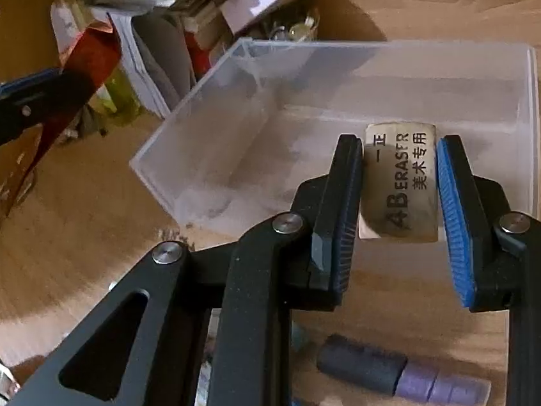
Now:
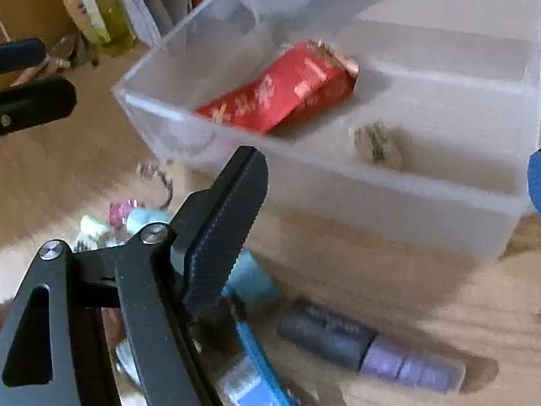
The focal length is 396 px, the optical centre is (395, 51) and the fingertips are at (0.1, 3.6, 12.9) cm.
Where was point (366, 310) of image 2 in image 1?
[393, 344]
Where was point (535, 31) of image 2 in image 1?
[522, 72]
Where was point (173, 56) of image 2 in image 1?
[181, 123]
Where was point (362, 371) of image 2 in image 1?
[396, 395]
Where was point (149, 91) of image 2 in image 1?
[163, 158]
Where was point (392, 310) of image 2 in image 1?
[416, 343]
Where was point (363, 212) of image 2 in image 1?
[379, 258]
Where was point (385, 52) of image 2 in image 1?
[384, 105]
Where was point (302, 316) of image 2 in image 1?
[339, 348]
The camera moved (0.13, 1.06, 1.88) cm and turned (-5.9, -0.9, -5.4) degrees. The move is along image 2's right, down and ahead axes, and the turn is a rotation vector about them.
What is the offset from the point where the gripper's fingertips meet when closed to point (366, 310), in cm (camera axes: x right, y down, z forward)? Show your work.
Same point in image 1: (393, 344)
Lens distortion: too large to triangulate
Estimated depth ≈ 17.6 cm
Right of the camera ≈ -1.5 cm
Down from the camera ≈ 13.7 cm
From the fingertips = (right, down, depth) - fingertips = (-1.5, 13.7, 17.6) - (0.1, 3.6, 12.9) = (-1.6, 10.1, 4.7) cm
If I closed now, would that point be between the fingertips? no
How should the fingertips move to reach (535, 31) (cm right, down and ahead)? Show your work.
Same point in image 1: (522, 72)
Lens distortion: too large to triangulate
Estimated depth ≈ 27.2 cm
Right of the camera ≈ 10.1 cm
Down from the camera ≈ -1.5 cm
From the fingertips = (right, down, depth) - fingertips = (10.1, -1.5, 27.2) - (0.1, 3.6, 12.9) = (10.0, -5.1, 14.3) cm
If I closed now, would that point be between the fingertips? no
